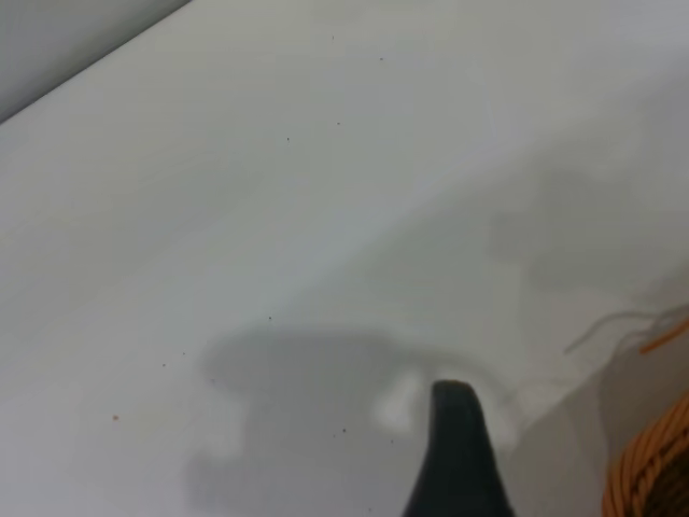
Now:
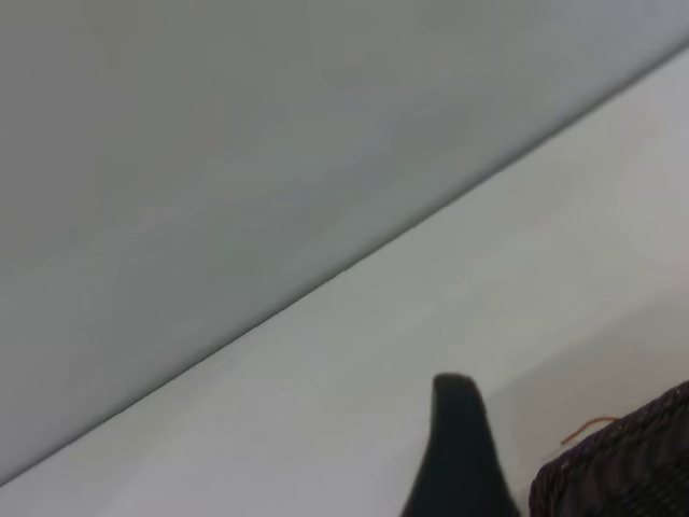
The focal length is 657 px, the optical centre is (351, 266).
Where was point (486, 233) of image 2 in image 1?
out of view
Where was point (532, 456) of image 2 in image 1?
[555, 308]
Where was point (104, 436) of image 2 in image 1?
out of view
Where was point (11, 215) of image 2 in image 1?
out of view
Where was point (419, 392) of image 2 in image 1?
[362, 203]
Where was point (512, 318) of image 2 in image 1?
[522, 69]
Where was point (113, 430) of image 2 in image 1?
out of view
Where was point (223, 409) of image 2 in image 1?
[2, 240]
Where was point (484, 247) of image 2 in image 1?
out of view
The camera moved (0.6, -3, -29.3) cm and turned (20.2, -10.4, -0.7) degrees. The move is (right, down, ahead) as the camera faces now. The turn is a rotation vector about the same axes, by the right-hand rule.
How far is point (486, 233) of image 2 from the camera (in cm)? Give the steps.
Same point in image 1: out of view, so can't triangulate
Depth by eye ≈ 72.8 cm
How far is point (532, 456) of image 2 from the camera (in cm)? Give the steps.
Same point in image 1: (555, 308)
Lens distortion: small
Corrected for the turn = (555, 308) rotated by (-20.2, 10.4, 0.7) degrees = (722, 576)
Disparity in x = 722 − 532 = 190 px
Pixels from centre = 722 − 351 = 371 px
Depth = (focal length × move right − pixels from centre × move ahead) ÷ disparity = (657 × 0.6 − 371 × (-29.3)) ÷ 190 = (394.2 − (-10870.3)) ÷ 190 = 11264.5 ÷ 190 = 59.3 cm
